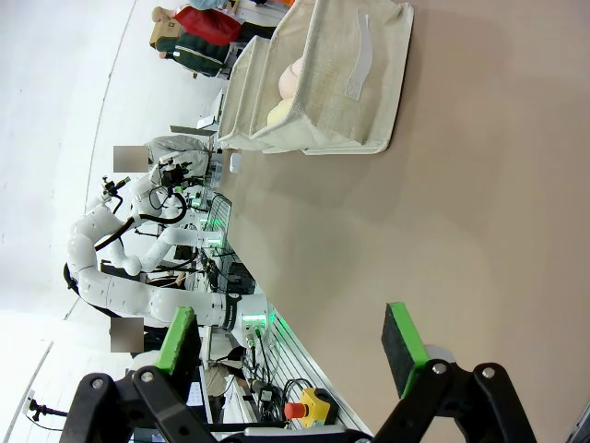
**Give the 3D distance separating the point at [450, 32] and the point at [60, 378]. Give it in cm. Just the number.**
408.9

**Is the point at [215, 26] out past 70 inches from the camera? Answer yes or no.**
Yes.

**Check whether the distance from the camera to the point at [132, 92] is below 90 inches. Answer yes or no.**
No.

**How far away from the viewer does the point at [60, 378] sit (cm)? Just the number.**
272.2

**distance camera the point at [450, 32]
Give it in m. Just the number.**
0.301

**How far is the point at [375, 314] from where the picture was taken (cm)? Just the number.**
37.5

